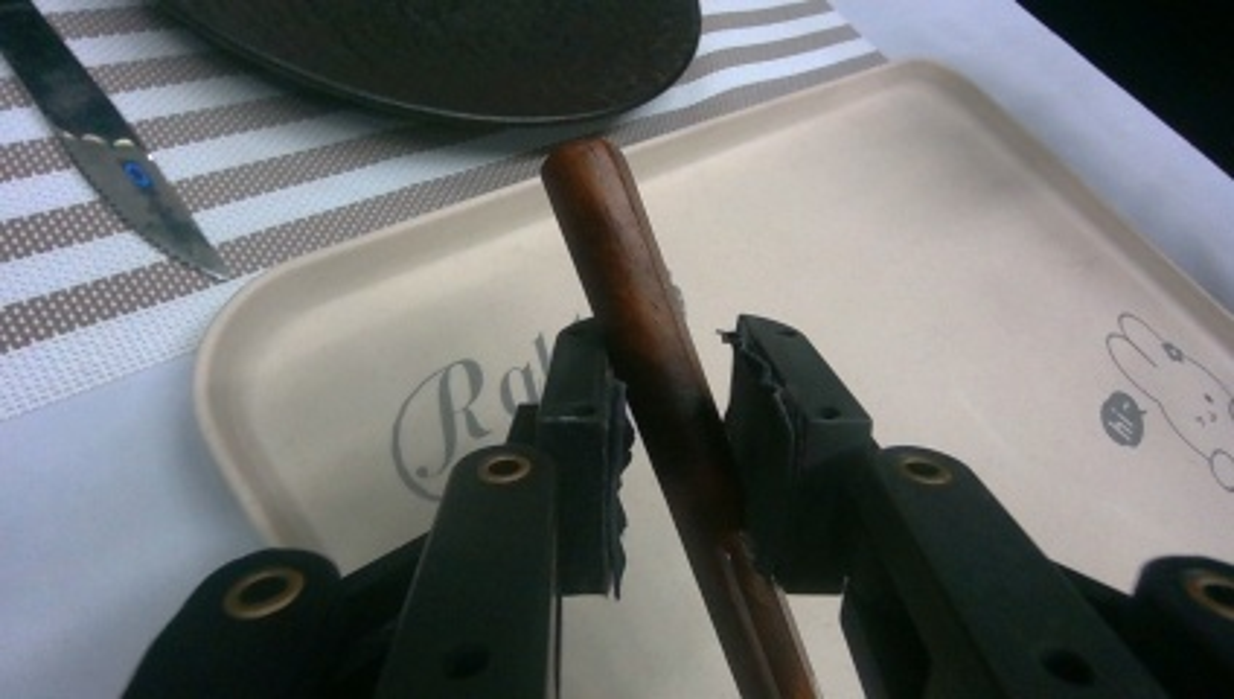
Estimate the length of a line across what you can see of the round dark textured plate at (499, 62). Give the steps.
True span ≈ 14.1 cm
Edges: (251, 61), (688, 61)
Apparent span = 688 - 251 = 437 px
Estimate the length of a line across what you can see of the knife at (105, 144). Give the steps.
True span ≈ 1.6 cm
Edges: (79, 165), (130, 126)
Apparent span = √((130 - 79)² + (165 - 126)²) = 64 px
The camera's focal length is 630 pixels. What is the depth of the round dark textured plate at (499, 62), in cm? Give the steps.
Distance from the camera = focal length × true span / apparent span = 630 × 14.1 / 437 = 20.3 cm
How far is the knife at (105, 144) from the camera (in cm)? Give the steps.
Distance from the camera = focal length × true span / apparent span = 630 × 1.6 / 64 = 15.8 cm
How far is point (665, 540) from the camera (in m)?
0.156
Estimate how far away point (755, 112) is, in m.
0.248
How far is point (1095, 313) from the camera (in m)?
0.283
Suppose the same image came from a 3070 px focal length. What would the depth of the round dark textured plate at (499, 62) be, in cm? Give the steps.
Distance from the camera = focal length × true span / apparent span = 3070 × 14.1 / 437 = 99.1 cm
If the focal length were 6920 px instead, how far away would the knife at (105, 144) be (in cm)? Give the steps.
Distance from the camera = focal length × true span / apparent span = 6920 × 1.6 / 64 = 173.0 cm
